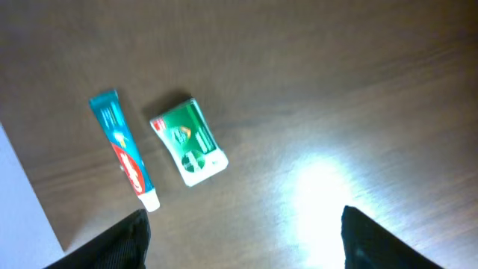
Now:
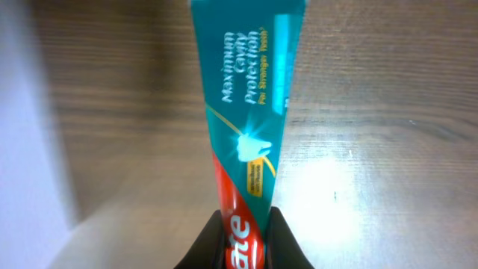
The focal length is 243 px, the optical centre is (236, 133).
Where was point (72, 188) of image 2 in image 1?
[50, 231]
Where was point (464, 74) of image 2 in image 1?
[240, 90]
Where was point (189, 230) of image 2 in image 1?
hidden
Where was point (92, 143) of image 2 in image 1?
[55, 196]
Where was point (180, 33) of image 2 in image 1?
[83, 122]
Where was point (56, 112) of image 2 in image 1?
[29, 185]
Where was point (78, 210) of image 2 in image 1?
[57, 245]
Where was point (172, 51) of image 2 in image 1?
[82, 132]
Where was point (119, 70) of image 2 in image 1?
[58, 150]
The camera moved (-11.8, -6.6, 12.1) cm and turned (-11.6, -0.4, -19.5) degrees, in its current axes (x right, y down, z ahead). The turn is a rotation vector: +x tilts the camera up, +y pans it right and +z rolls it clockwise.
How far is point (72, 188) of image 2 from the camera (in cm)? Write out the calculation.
Same point in image 1: (50, 231)
Lens distortion: small
Corrected for the turn = (50, 231) rotated by (11.6, 0.4, 19.5) degrees = (46, 115)
Shift in y = 115 - 188 = -73 px
Pixels from centre = 115 - 133 = -18 px
Depth = (focal length * move down - pixels from centre * move ahead) / shift = (243 * (-6.6) - (-18) * 12.1) / (-73) = (-1603.8 - (-217.8)) / (-73) = -1386 / (-73) = 19.0 cm
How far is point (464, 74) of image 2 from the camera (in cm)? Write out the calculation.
Same point in image 1: (240, 90)
Lens distortion: small
Corrected for the turn = (240, 90) rotated by (11.6, 0.4, 19.5) degrees = (266, 42)
Shift in x = 266 - 464 = -198 px
Pixels from centre = 266 - 236 = 30 px
Depth = (focal length * move right - pixels from centre * move ahead) / shift = (243 * (-11.8) - 30 * 12.1) / (-198) = (-2867.4 - 363) / (-198) = -3230.4 / (-198) = 16.3 cm
